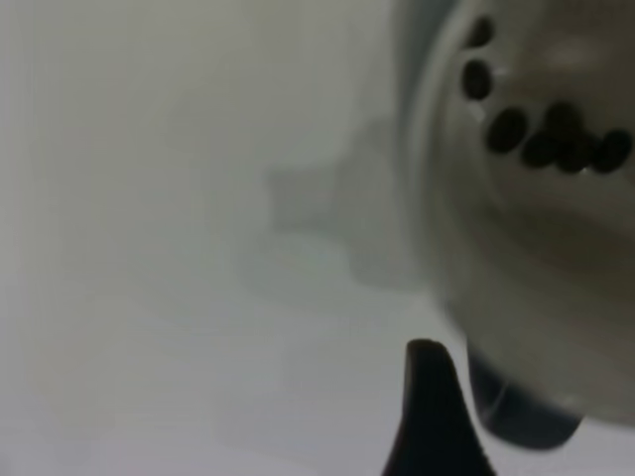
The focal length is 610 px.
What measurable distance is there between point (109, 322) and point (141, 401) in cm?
4.3

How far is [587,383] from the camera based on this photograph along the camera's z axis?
211 mm

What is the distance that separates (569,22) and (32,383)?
0.837ft

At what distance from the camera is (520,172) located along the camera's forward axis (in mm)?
180

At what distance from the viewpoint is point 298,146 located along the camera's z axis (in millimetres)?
188

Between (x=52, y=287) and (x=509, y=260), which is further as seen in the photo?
(x=52, y=287)

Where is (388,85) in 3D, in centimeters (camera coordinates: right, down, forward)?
(1.8, -4.5, 17.2)

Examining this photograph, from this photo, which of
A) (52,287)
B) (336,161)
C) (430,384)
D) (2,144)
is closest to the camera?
(430,384)

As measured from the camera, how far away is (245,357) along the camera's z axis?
0.239 m

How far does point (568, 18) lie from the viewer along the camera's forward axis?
6.19 inches

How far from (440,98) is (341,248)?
60mm

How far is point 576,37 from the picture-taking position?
0.159m

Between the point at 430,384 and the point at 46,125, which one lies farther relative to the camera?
the point at 46,125

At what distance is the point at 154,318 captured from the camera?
0.239m

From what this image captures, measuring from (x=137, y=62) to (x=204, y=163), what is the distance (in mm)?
36

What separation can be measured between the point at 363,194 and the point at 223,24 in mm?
65

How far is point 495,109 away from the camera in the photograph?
17.2cm

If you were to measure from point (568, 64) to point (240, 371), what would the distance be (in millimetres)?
161

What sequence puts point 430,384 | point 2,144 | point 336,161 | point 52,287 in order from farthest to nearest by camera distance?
1. point 52,287
2. point 2,144
3. point 336,161
4. point 430,384

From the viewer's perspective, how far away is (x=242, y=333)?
0.233 m

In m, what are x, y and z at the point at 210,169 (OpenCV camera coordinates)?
(-0.037, -0.025, 0.199)

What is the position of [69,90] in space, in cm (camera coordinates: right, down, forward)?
(-8.1, -4.9, 19.5)
